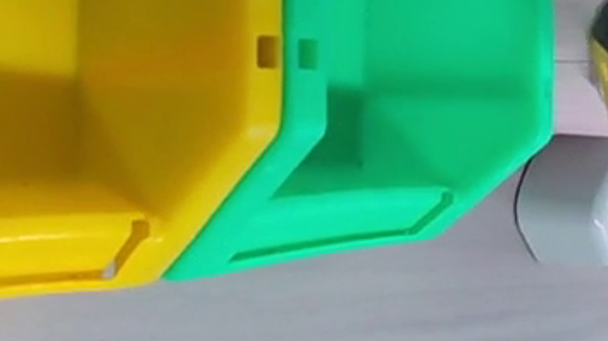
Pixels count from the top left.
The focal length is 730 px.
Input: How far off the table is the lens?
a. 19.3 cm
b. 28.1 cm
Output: a
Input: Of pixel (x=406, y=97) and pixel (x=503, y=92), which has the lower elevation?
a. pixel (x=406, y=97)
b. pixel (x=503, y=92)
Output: a
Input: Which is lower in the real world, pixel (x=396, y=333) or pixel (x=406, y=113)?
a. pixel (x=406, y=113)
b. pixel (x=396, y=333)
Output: b
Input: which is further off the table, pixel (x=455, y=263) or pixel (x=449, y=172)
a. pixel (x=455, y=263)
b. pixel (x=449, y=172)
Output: b
